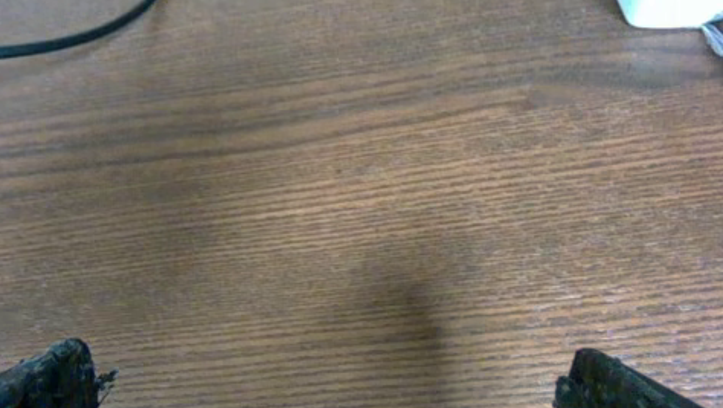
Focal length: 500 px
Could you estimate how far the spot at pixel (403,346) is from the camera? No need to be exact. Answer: 15 cm
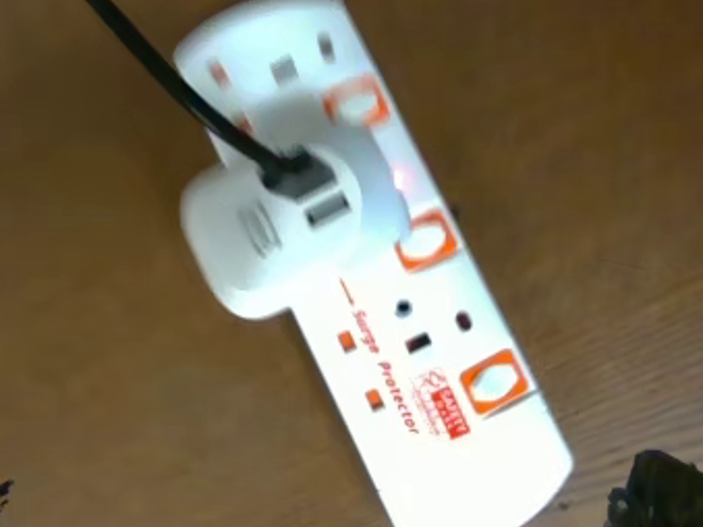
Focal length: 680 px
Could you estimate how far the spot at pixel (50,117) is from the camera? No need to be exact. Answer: 27 cm
